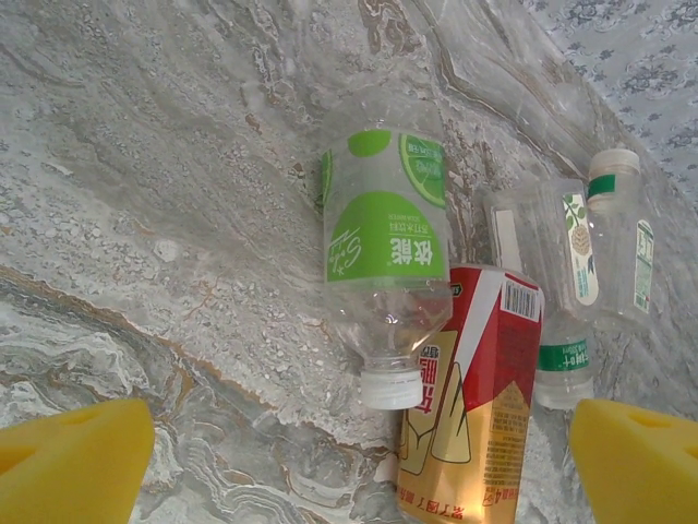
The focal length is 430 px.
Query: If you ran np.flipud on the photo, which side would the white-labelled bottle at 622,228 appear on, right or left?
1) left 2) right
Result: 2
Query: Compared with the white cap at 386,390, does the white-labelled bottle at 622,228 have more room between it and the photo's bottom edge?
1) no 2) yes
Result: 2
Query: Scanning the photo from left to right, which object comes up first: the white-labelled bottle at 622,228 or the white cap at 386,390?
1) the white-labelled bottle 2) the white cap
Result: 2
